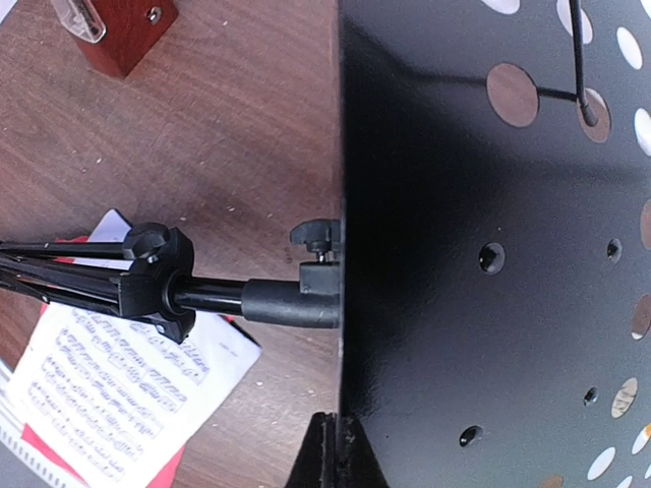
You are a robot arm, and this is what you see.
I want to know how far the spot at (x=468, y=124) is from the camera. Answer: About 9.7 cm
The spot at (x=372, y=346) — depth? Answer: About 9.9 cm
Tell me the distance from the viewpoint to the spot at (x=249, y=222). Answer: About 31.1 cm
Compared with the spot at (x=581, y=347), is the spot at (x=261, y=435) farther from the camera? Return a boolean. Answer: True
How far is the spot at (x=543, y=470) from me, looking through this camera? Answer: About 10.8 cm
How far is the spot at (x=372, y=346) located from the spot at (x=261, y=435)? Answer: About 27.4 cm
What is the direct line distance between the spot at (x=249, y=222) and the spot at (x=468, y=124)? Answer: About 24.4 cm
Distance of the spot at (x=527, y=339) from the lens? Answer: About 10.4 cm
